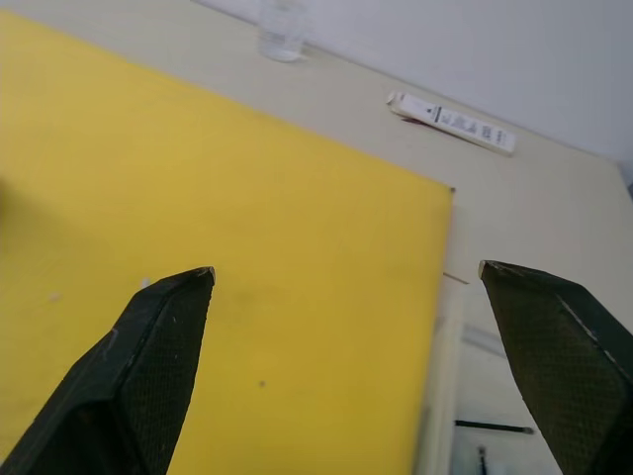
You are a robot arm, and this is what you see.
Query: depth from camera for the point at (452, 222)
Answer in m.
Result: 0.375
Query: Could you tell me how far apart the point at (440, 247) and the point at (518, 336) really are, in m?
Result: 0.248
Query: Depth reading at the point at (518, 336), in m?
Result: 0.086
